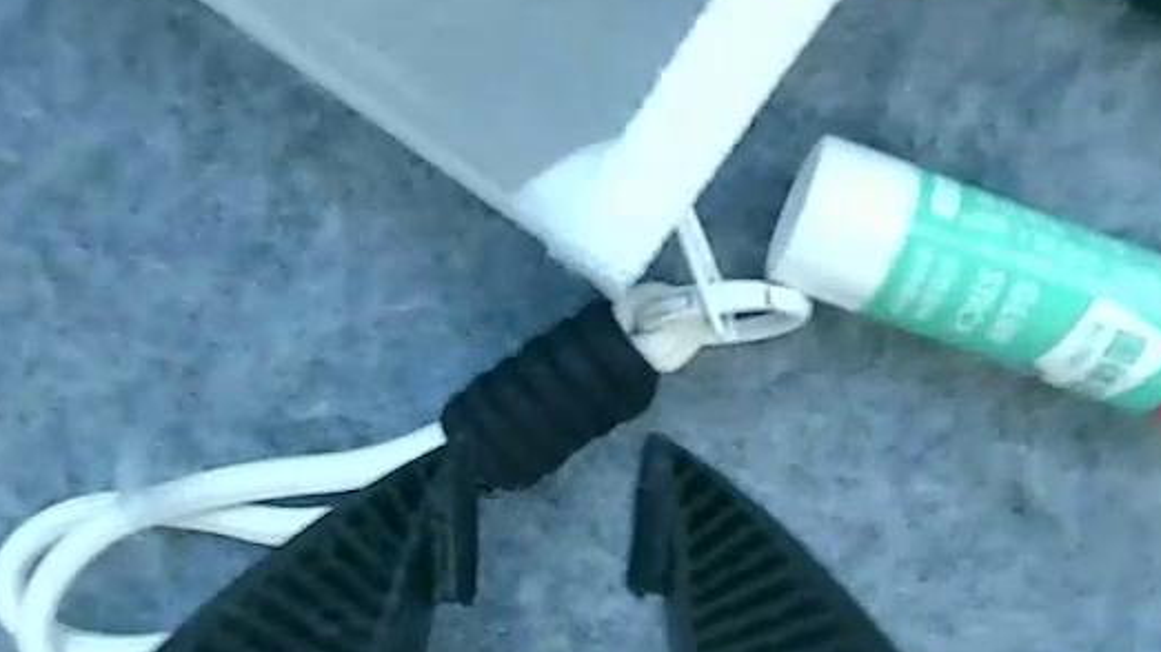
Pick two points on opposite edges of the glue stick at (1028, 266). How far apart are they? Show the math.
Actual size ≈ 1.9 cm
Opposite edges: (994, 360), (1047, 216)
Apparent size = √((1047 - 994)² + (360 - 216)²) = 153 px
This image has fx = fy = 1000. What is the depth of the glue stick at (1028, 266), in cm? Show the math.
Depth = focal length × actual size / apparent size = 1000 × 1.9 / 153 = 12.4 cm
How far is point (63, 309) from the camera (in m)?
0.162
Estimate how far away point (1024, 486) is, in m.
0.143
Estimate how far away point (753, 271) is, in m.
0.143
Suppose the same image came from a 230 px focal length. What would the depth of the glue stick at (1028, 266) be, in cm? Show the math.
Depth = focal length × actual size / apparent size = 230 × 1.9 / 153 = 2.9 cm
